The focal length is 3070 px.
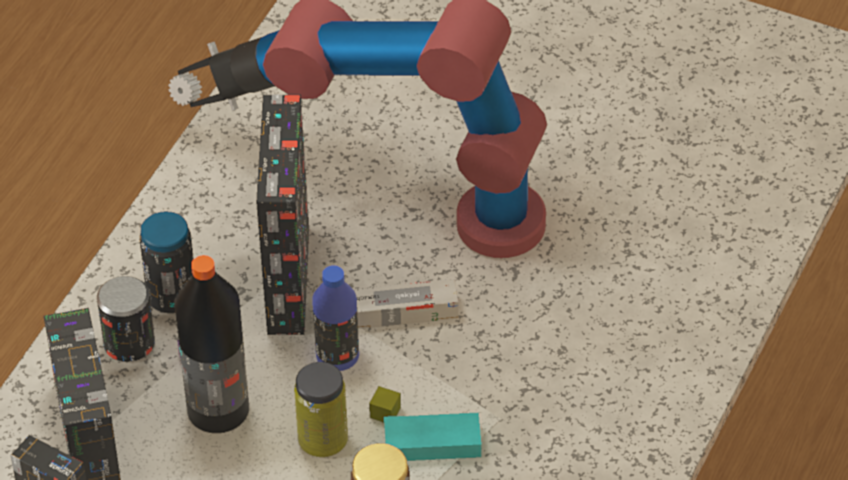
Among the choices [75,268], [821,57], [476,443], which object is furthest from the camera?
[75,268]

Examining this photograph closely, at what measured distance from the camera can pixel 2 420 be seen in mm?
4294

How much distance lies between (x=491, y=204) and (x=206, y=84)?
1.418 meters

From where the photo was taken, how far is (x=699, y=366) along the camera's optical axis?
14.240 ft

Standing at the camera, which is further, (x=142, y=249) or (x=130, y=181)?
(x=130, y=181)

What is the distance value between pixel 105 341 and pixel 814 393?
4.696ft

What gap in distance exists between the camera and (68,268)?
5.440m

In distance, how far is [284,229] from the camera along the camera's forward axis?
421.4cm

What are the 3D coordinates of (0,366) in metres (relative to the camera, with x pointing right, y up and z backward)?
(-0.731, -0.218, -5.295)

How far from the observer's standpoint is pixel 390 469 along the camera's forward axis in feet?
13.401

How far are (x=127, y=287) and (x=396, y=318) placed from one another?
0.387 metres

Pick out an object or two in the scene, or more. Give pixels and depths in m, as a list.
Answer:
- bottle (212, 350): 4.135 m
- box (82, 393): 4.129 m

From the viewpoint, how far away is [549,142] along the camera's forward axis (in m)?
4.630

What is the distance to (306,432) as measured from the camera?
165.45 inches

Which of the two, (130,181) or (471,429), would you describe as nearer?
(471,429)

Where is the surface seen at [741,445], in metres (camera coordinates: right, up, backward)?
(0.534, -0.345, -5.160)

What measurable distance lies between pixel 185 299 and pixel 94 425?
20.9cm

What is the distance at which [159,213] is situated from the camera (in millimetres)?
4345
